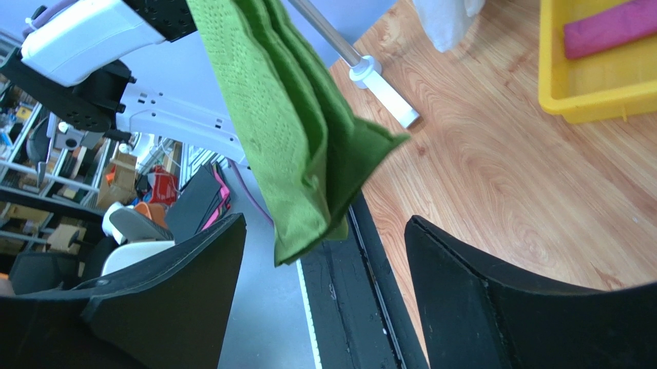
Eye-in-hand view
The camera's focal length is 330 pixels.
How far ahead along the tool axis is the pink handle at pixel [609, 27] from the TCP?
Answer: 26.7 centimetres.
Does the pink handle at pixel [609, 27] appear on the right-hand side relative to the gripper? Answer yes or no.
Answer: Yes.
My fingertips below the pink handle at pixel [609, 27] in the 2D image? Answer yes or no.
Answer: Yes.
